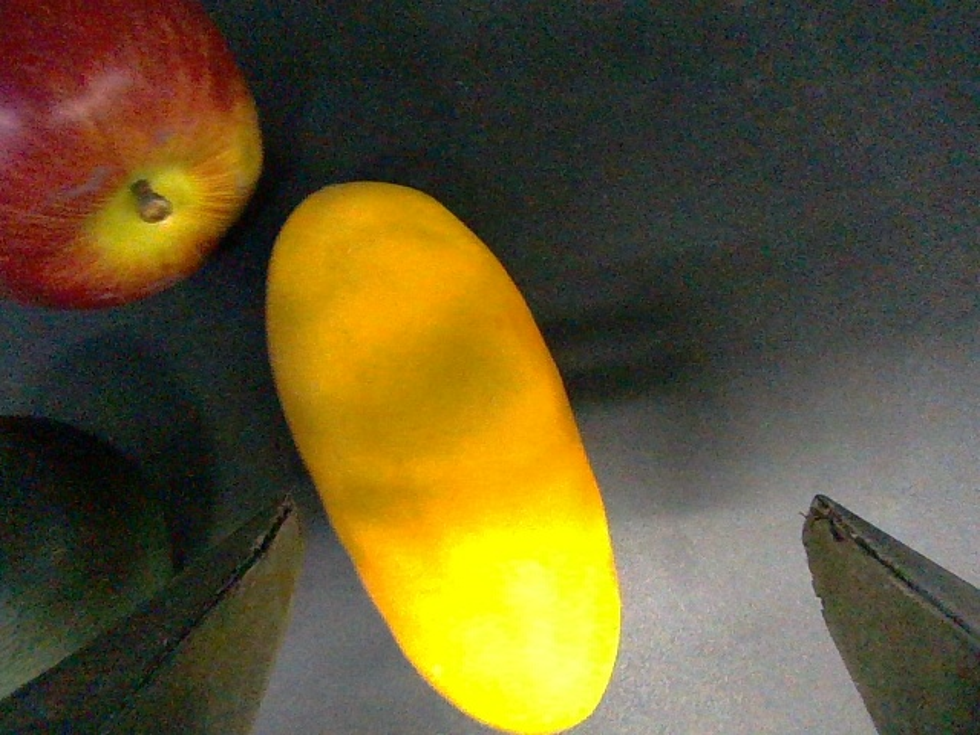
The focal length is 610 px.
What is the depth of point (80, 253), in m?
0.112
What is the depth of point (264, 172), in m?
0.157
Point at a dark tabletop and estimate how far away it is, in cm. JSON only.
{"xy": [797, 230], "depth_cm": 15.2}
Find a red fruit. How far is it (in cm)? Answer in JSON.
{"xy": [107, 138], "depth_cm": 10.2}
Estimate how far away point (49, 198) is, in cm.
10.2
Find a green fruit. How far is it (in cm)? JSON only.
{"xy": [62, 536], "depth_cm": 11.7}
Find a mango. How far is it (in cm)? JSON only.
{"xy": [437, 444], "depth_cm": 10.8}
